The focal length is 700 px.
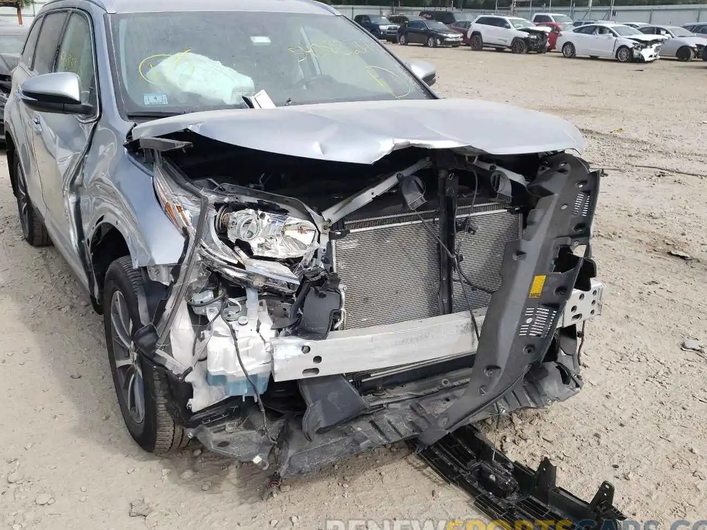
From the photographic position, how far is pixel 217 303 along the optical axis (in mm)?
2606

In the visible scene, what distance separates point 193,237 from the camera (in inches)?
103

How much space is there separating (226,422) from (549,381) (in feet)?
4.93

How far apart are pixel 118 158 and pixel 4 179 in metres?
5.68

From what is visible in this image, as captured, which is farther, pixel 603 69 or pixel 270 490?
pixel 603 69

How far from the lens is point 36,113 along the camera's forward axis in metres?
4.62

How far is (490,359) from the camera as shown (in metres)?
2.78

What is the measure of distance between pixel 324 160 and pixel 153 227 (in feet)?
2.54

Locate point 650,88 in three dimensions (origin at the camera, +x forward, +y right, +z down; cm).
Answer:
(1802, 765, -457)

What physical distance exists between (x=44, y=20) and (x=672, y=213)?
19.4 feet

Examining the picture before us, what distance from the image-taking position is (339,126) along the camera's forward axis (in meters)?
2.68

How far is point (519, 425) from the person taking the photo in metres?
3.53

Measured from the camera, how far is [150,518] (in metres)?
2.85

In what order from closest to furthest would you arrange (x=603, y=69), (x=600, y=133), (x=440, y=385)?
1. (x=440, y=385)
2. (x=600, y=133)
3. (x=603, y=69)

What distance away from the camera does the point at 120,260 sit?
3.14 m

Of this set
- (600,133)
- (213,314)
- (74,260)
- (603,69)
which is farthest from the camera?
(603,69)

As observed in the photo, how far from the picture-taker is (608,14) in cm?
5100

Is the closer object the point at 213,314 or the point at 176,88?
the point at 213,314

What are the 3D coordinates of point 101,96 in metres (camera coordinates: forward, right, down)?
(3.53, -1.30, -0.87)

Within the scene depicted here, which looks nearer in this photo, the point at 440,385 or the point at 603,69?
the point at 440,385

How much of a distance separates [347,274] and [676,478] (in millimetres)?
1739

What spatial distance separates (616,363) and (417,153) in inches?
78.7

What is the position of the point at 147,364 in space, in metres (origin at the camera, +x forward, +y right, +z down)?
(2.81, -0.83, 0.40)
